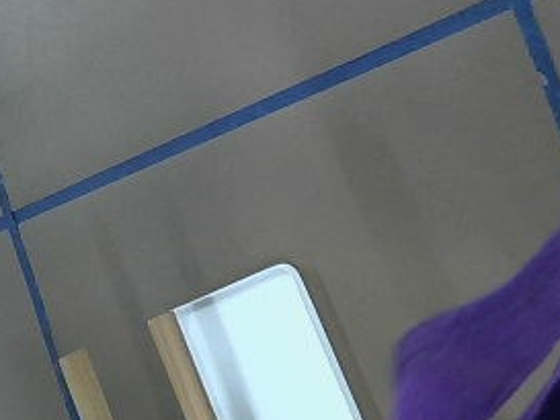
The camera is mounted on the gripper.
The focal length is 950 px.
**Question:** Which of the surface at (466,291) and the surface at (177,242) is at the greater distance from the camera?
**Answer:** the surface at (177,242)

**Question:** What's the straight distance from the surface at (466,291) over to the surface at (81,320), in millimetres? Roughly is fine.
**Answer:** 289 mm

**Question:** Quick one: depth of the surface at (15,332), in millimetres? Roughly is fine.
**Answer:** 713 mm

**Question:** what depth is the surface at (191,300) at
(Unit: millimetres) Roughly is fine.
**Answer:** 621 mm

